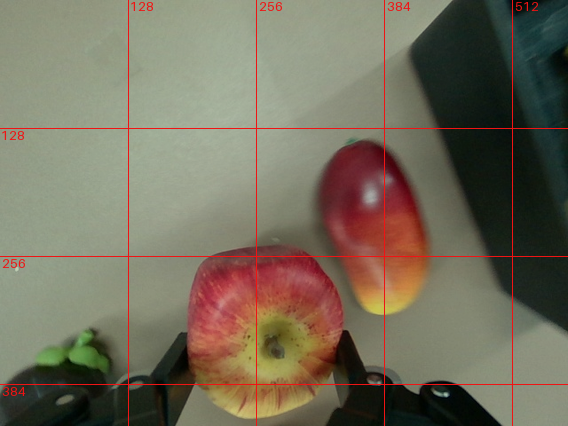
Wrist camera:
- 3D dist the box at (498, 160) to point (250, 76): 6.6 inches
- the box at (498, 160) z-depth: 8.0 inches
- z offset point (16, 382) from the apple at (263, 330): 3.1 inches
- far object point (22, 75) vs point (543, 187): Point (22, 75)
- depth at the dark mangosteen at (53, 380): 8.4 inches
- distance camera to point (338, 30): 9.6 inches
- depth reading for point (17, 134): 9.0 inches
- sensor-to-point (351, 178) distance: 8.4 inches
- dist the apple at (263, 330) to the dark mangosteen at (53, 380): 6.7 inches
